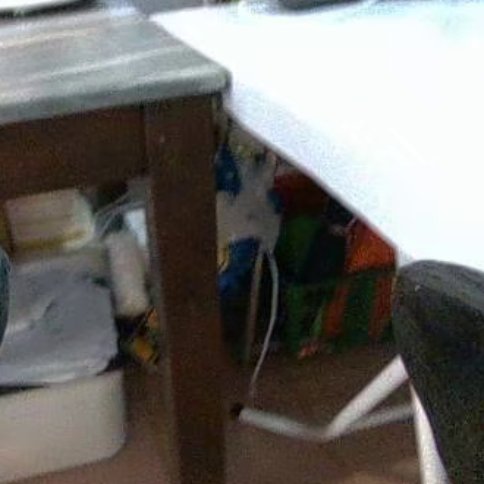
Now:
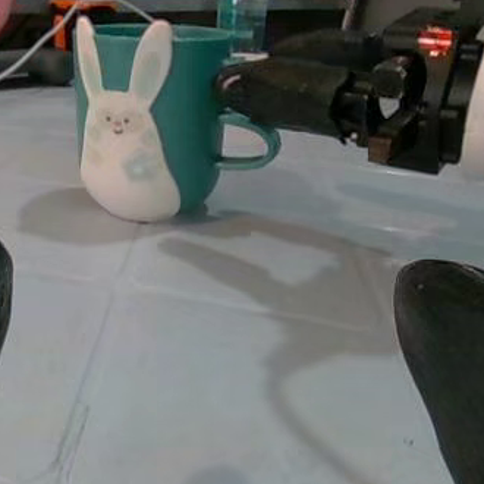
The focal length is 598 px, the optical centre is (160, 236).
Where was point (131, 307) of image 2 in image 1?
out of view
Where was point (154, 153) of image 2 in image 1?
out of view
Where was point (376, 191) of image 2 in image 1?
out of view
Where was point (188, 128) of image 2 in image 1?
out of view
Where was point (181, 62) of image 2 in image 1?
out of view
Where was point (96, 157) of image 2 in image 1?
out of view
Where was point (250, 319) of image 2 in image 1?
out of view
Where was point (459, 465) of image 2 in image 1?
on the gripper
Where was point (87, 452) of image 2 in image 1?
out of view
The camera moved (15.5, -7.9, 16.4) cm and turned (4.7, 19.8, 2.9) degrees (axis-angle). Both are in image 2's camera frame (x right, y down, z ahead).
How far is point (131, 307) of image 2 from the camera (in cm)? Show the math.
In image 1: out of view, so can't triangulate
Depth by eye ≈ 24.9 cm
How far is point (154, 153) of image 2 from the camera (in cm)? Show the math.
In image 1: out of view, so can't triangulate
Depth by eye ≈ 29.1 cm
